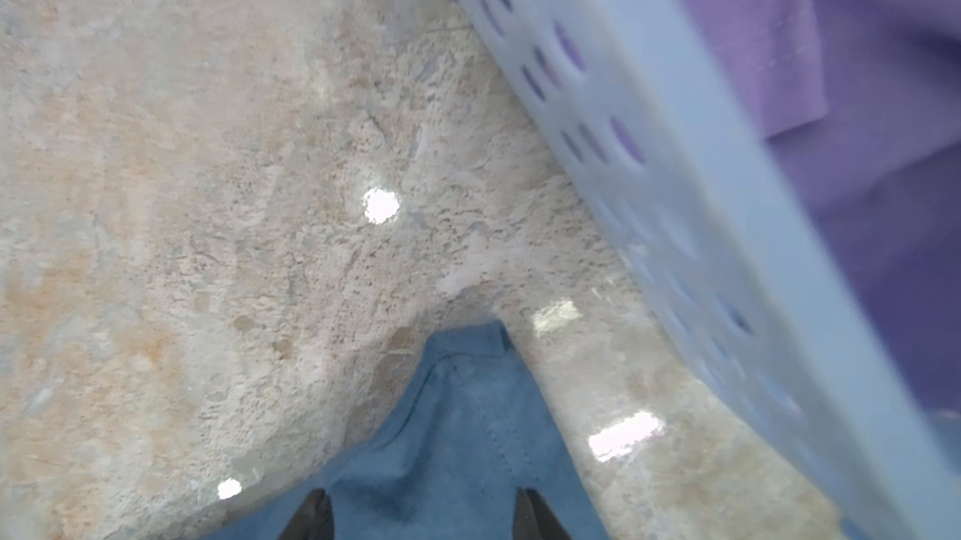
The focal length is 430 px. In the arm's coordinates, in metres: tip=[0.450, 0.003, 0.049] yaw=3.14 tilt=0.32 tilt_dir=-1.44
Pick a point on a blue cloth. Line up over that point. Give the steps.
Blue cloth: at (420, 488)
Spot straight below the gripper: (439, 434)
Error right in the picture ≈ -0.006 m
Error up in the picture ≈ -0.016 m
Picture right, in the arm's axes = (cos(yaw), sin(yaw)) = (cos(3.14), sin(3.14)) = (-1.000, 0.002)
Picture up, in the arm's axes = (-sin(yaw), cos(yaw)) = (-0.002, -1.000)
Move = error right * picture right + error up * picture up = -0.006 * (-1.000, 0.002) + (-0.016) * (-0.002, -1.000) = (0.006, 0.016) m
Target = tip + move = (0.450, 0.003) + (0.006, 0.016) = (0.456, 0.019) m
Distance to move = sqrt(0.006^2 + 0.016^2) = 0.017 m
Already lined up (within 0.02 m)? 0.017 < 0.02, so yes
